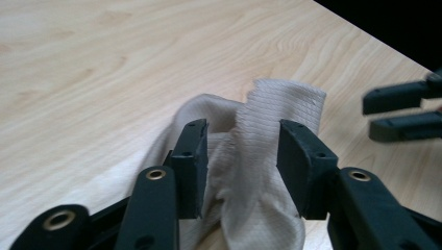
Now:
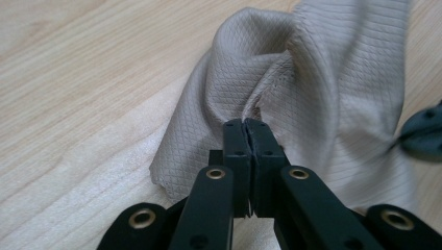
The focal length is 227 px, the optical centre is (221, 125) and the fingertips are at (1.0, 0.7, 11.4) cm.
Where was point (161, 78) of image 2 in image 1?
[128, 147]
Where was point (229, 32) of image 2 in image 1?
[187, 114]
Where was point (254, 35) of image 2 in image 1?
[208, 116]
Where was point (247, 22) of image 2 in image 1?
[202, 106]
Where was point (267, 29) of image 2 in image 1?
[218, 113]
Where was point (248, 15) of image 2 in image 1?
[204, 100]
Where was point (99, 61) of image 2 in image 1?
[75, 130]
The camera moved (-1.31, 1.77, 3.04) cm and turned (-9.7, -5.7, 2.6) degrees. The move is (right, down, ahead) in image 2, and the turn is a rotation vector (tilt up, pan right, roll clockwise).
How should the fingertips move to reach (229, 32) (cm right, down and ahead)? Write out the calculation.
In image 1: (187, 114)
Lens distortion: small
With the camera's turn undone = (187, 114) rotated by (9.7, 5.7, -2.6) degrees = (208, 76)
Parallax in y = 76 - 32 = 44 px
Pixels from centre = 76 - 125 = -49 px
Depth = (focal length * move down - pixels from centre * move ahead) / parallax = (227 * 1.77 - (-49) * 3.04) / 44 = (401.79 - (-148.96)) / 44 = 550.75 / 44 = 12.5 cm
Right of the camera = (x - centre x) * depth / focal length = (229 - 221) * 12.5 / 227 = 0.4 cm
Down from the camera = (y - centre y) * depth / focal length = (32 - 125) * 12.5 / 227 = -5.1 cm
Offset = (right, down, depth) - fingertips = (0.4, -5.1, 12.5) - (1.0, 0.7, 11.4) = (-0.6, -5.8, 1.1) cm
Would closing now pinch that exact spot? no
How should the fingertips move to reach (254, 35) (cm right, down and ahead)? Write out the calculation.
In image 1: (208, 116)
Lens distortion: small
With the camera's turn undone = (208, 116) rotated by (9.7, 5.7, -2.6) degrees = (229, 77)
Parallax in y = 77 - 35 = 42 px
Pixels from centre = 77 - 125 = -48 px
Depth = (focal length * move down - pixels from centre * move ahead) / parallax = (227 * 1.77 - (-48) * 3.04) / 42 = (401.79 - (-145.92)) / 42 = 547.71 / 42 = 13.0 cm
Right of the camera = (x - centre x) * depth / focal length = (254 - 221) * 13.0 / 227 = 1.9 cm
Down from the camera = (y - centre y) * depth / focal length = (35 - 125) * 13.0 / 227 = -5.2 cm
Offset = (right, down, depth) - fingertips = (1.9, -5.2, 13.0) - (1.0, 0.7, 11.4) = (0.9, -5.9, 1.6) cm
Would closing now pinch that exact spot? no
